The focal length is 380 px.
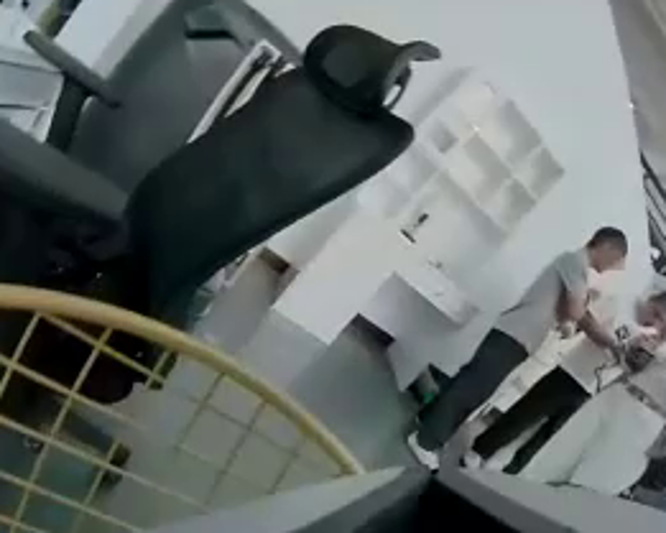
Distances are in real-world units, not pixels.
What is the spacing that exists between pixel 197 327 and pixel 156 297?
1.000 metres

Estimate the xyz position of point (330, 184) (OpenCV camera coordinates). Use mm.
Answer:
(-5, -111, 526)

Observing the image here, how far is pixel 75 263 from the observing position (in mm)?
574

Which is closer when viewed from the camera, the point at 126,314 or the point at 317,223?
the point at 126,314

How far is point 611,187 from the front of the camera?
92.92 inches

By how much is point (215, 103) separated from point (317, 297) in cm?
119.2

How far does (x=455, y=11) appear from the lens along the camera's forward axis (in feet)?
6.756

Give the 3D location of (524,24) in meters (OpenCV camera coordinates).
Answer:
(1.156, -1.601, 2.059)

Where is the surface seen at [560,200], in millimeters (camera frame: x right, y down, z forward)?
(1552, -485, 2350)

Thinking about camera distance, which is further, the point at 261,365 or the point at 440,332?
the point at 440,332

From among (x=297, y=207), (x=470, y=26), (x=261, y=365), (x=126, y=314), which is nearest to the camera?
(x=126, y=314)

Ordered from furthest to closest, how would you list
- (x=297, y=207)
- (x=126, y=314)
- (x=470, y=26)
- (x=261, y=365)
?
(x=470, y=26), (x=261, y=365), (x=297, y=207), (x=126, y=314)

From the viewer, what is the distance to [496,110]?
7.109ft

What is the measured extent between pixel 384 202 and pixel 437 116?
2.033 feet

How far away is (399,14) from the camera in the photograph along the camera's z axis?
2083mm

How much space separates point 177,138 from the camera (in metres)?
1.110

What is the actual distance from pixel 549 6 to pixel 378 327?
8.337 ft

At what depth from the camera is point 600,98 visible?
2.193 meters

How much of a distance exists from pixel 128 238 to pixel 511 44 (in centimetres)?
245.7

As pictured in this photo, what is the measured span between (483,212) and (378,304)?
3.085 feet

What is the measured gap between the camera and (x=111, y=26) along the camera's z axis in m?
1.350

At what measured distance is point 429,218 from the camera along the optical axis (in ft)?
7.745

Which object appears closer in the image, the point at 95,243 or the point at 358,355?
the point at 95,243
